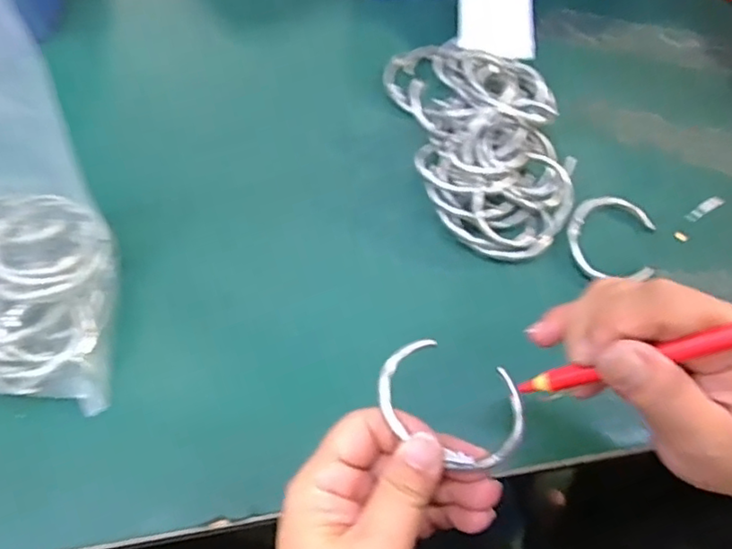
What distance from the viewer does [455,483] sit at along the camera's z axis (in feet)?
0.859

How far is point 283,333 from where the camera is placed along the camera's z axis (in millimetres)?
401

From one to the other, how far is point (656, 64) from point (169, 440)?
44.9 cm

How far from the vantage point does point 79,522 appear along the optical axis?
350 mm

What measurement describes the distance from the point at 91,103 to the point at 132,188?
0.091m

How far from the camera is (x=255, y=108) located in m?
0.477

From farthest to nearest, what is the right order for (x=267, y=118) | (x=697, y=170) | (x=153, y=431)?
(x=267, y=118), (x=697, y=170), (x=153, y=431)

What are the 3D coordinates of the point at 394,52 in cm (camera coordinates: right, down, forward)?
(2.4, -18.4, 49.6)

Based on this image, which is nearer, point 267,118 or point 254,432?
point 254,432

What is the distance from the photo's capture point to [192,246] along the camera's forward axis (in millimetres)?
410

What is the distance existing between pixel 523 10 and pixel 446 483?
0.398m

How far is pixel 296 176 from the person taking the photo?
440 mm

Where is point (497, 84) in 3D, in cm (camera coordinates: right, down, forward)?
(9.5, -13.7, 42.9)

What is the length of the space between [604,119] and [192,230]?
0.309 meters

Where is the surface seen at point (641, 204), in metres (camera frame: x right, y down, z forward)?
(0.189, -0.048, 0.401)

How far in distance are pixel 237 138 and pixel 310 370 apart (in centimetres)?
18.9

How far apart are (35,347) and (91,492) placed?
0.299ft

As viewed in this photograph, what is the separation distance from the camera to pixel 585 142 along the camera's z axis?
0.434m

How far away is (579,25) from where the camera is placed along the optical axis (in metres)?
0.487

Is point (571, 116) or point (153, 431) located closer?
point (153, 431)

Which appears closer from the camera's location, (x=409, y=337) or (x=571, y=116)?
(x=409, y=337)

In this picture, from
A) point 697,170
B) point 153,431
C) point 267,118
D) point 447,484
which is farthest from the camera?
point 267,118

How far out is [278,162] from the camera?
0.447 metres
